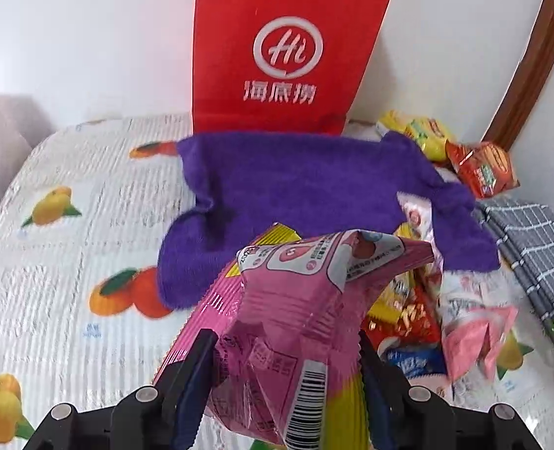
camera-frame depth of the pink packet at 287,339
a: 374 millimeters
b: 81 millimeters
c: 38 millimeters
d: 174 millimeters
b: 81 millimeters

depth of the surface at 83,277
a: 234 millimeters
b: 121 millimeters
a: 234 millimeters

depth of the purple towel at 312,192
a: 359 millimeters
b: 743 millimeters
a: 359 millimeters

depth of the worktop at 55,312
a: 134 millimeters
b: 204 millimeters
b: 204 millimeters

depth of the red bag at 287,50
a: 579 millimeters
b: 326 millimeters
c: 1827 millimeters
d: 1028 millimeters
b: 326 millimeters

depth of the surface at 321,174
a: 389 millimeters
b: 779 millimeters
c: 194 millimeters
a: 389 millimeters

